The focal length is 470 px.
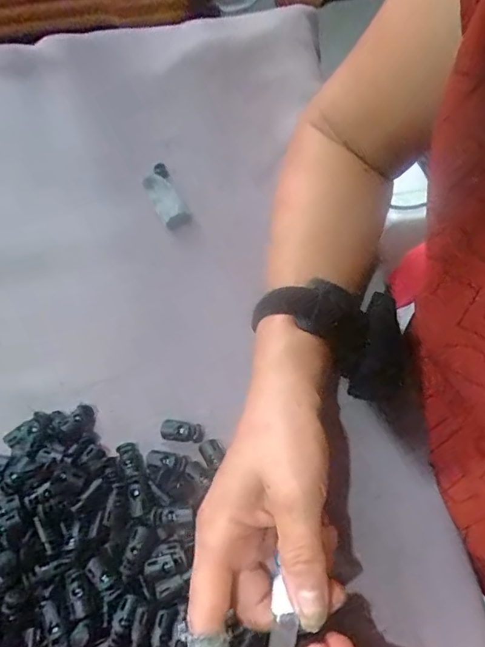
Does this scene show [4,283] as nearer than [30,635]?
No

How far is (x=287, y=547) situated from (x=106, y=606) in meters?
0.132

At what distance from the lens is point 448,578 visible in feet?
0.953

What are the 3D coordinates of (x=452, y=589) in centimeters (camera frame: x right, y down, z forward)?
(12.8, 16.2, 28.8)

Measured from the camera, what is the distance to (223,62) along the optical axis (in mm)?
434

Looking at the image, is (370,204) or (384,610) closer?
(384,610)

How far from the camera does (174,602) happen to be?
0.911ft

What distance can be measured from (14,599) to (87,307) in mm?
208

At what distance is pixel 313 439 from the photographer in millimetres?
248

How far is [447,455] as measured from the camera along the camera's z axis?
0.297m

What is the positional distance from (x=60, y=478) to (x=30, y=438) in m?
0.040

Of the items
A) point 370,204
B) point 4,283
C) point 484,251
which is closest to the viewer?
point 484,251

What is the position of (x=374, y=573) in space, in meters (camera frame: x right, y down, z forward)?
(0.083, 0.156, 0.294)

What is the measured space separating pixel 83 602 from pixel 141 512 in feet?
0.193

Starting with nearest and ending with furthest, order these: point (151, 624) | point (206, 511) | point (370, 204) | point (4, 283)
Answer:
point (206, 511)
point (151, 624)
point (370, 204)
point (4, 283)

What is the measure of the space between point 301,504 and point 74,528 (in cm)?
15.7

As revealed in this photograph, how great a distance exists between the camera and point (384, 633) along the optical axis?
282 millimetres

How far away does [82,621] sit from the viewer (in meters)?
0.278

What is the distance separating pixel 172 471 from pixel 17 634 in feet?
0.428

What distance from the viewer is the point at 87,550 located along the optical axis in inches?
11.45

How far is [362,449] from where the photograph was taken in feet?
1.050

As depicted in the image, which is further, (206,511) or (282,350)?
(282,350)

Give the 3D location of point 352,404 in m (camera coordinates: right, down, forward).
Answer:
(0.076, 0.056, 0.325)
